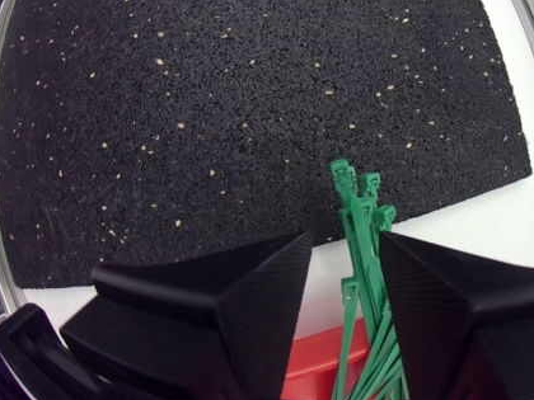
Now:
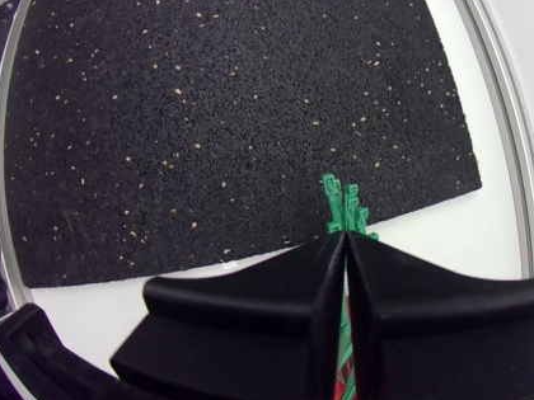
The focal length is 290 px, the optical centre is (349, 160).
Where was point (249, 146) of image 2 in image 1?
[244, 124]
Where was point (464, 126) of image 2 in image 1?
[512, 99]
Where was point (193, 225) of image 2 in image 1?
[177, 223]
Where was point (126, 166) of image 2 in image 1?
[102, 154]
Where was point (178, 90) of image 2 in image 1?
[160, 60]
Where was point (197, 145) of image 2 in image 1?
[181, 124]
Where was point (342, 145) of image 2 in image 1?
[364, 120]
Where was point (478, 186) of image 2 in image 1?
[528, 173]
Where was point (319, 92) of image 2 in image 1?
[334, 53]
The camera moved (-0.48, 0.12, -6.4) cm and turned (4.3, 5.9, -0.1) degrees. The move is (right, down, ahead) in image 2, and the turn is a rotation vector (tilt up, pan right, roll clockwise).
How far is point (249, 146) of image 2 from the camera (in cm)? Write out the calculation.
Same point in image 1: (244, 124)
Lens distortion: too large to triangulate
Depth ≈ 25.7 cm
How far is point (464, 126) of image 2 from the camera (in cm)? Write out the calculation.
Same point in image 1: (512, 99)
Lens distortion: too large to triangulate
Depth ≈ 35.1 cm
